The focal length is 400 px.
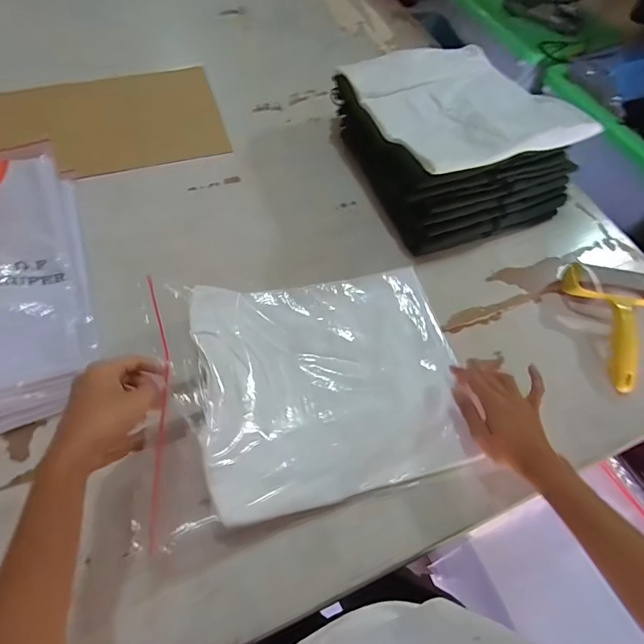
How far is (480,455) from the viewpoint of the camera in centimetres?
44.6

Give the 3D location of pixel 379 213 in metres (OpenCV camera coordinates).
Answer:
(0.092, -0.173, 0.646)

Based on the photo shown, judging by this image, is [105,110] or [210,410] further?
[105,110]

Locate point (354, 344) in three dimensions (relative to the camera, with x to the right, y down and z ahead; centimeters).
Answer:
(4.1, 2.9, 51.1)

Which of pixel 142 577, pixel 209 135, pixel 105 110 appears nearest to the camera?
pixel 142 577

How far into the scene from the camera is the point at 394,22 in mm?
977

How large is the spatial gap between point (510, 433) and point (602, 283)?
298 millimetres

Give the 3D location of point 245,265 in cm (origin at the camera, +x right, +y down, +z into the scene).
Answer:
(-11.3, -8.4, 59.8)

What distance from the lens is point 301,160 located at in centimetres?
70.9

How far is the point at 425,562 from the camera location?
0.70m

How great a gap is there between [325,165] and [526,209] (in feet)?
1.10

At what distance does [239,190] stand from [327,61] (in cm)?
58.2

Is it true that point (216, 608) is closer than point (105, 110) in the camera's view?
Yes

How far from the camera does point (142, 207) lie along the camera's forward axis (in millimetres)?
581

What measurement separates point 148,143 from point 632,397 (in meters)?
0.89

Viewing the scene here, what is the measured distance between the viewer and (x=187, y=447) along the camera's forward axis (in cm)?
39.4

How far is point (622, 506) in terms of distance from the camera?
0.68 meters

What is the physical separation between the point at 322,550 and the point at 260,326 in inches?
10.17

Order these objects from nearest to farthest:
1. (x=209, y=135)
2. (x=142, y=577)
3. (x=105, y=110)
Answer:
(x=142, y=577), (x=105, y=110), (x=209, y=135)

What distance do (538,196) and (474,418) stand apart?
0.40 metres

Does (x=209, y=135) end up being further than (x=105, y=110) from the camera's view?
Yes

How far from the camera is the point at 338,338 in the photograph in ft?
1.69

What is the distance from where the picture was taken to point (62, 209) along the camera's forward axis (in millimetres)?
541
